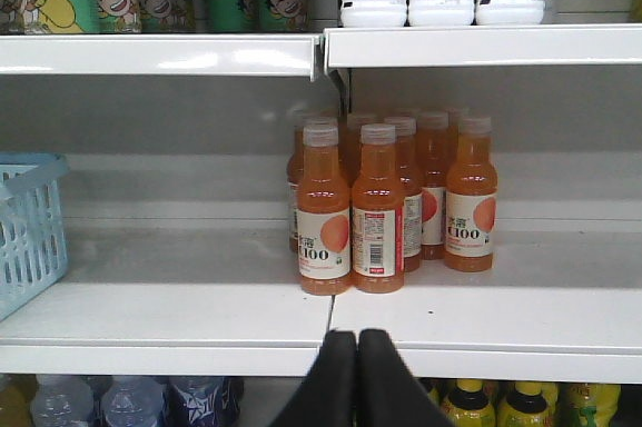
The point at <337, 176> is 14.0 centimeters above the shelf.
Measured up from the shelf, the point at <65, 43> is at 29.0 centimeters.
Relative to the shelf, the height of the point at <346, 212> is 9.9 centimeters.
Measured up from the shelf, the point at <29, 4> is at 32.2 centimeters.
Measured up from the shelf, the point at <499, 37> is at 29.1 centimeters.
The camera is 30.6 centimeters above the shelf.
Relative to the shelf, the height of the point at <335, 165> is 15.3 centimeters.
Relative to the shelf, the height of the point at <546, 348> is 0.0 centimeters.
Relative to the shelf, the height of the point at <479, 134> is 17.5 centimeters.
